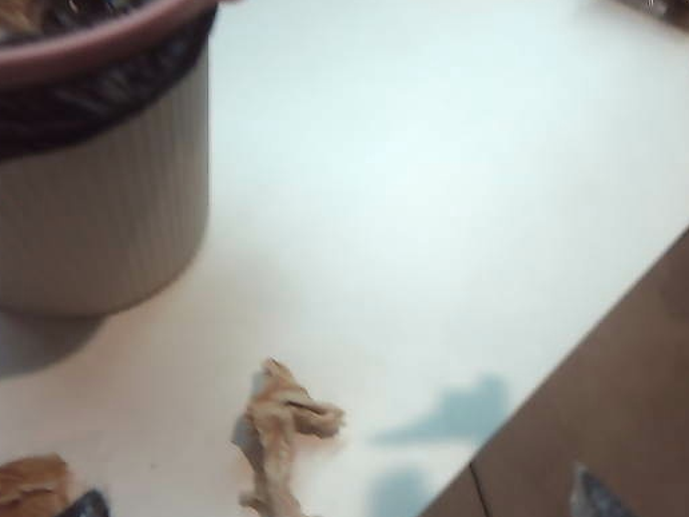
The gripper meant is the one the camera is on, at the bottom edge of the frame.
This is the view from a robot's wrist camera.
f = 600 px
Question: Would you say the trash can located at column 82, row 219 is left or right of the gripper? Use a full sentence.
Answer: The trash can located at column 82, row 219 is positioned to the gripper's left.

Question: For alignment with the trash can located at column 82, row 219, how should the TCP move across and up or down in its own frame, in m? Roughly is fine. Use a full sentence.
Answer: To center the trash can located at column 82, row 219 on the tool axis, the gripper moves 0.17 meters to the left and 0.07 meters down.

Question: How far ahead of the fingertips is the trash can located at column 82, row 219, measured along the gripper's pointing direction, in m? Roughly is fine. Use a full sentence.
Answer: The fingertips would come level with the trash can located at column 82, row 219 after a forward move of 0.24 meters.

